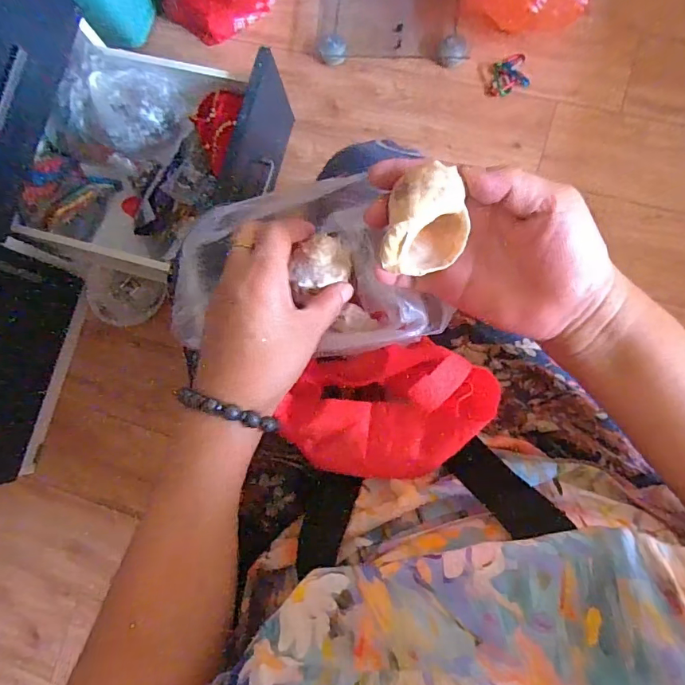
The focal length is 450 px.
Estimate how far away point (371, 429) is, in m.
0.263
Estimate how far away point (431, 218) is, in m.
0.234
